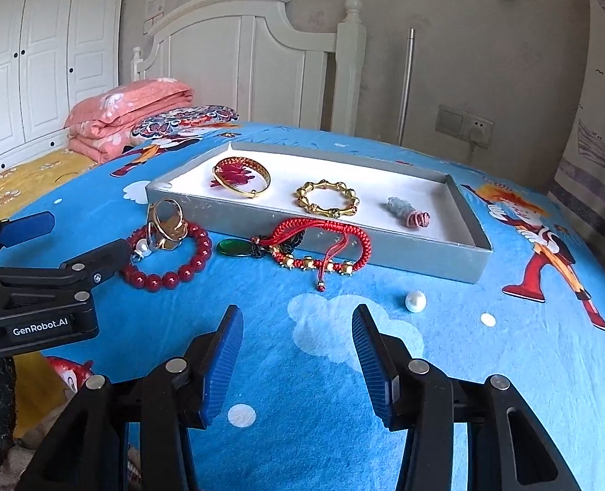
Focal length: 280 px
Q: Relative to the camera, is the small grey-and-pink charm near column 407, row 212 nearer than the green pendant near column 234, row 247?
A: Nope
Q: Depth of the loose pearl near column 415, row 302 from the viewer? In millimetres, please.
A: 165 mm
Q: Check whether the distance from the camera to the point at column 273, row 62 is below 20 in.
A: Nope
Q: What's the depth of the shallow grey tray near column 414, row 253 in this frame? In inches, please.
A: 7.5 in
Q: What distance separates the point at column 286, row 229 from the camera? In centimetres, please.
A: 19.6 cm
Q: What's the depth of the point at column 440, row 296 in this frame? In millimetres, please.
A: 182 mm
